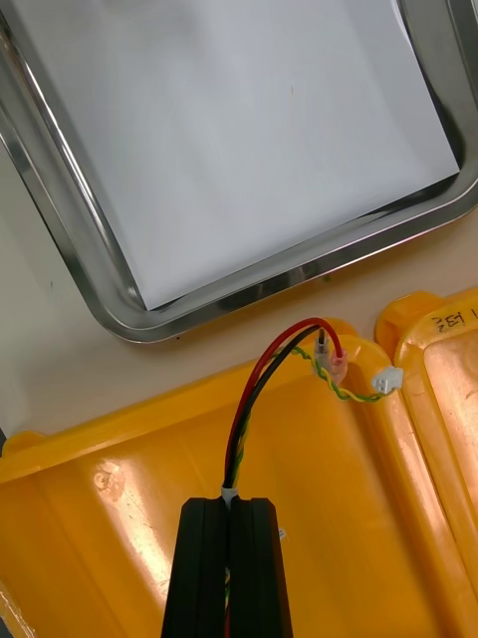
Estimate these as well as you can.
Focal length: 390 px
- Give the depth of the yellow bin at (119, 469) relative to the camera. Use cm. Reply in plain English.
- The distance between the lens and the yellow bin at (119, 469) is 31.1 centimeters.
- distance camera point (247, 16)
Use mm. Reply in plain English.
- The range from the camera to point (247, 16) is 225 millimeters.
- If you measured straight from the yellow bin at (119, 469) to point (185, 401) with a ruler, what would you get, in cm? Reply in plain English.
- The 3D distance between the yellow bin at (119, 469) and point (185, 401) comes to 13.2 centimeters.
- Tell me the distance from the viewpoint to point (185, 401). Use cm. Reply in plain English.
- Relative to the camera, point (185, 401) sits at a depth of 22.0 centimeters.
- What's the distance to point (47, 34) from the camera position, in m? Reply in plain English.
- In camera coordinates, point (47, 34) has a depth of 0.240 meters.
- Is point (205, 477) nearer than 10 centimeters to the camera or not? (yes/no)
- No.
